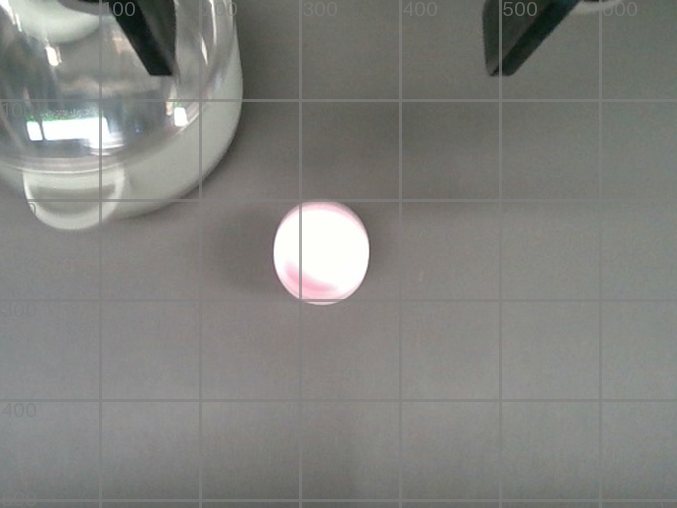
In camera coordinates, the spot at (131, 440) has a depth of 45 cm.
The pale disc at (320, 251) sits 47 cm from the camera.
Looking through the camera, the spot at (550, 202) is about 55 cm away.
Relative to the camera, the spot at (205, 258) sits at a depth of 49 cm.
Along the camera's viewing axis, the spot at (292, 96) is 53 cm out.
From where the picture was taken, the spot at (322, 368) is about 49 cm away.
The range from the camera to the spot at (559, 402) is 51 cm.
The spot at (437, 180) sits 54 cm from the camera.
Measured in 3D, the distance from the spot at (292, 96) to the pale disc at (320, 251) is 17 cm.
